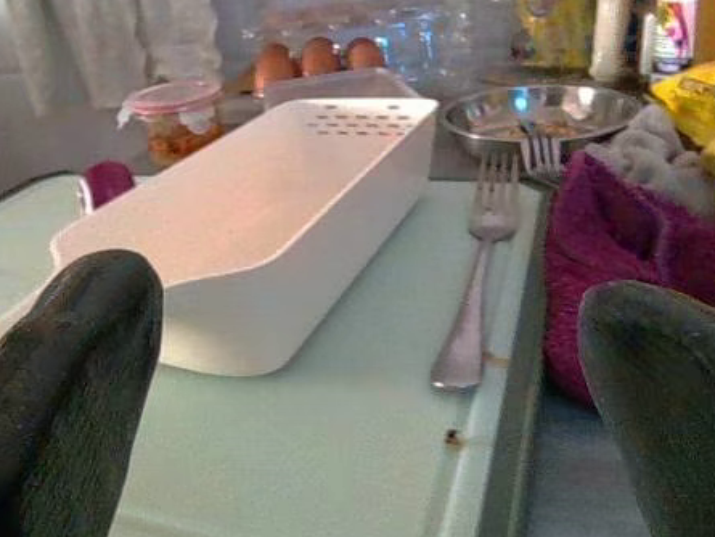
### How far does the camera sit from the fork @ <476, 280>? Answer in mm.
281 mm

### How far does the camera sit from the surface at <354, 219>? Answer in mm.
272 mm

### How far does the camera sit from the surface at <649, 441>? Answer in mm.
84 mm

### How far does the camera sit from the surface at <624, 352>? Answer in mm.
90 mm

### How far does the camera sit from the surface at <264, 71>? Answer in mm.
613 mm

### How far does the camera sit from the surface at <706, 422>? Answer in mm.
73 mm

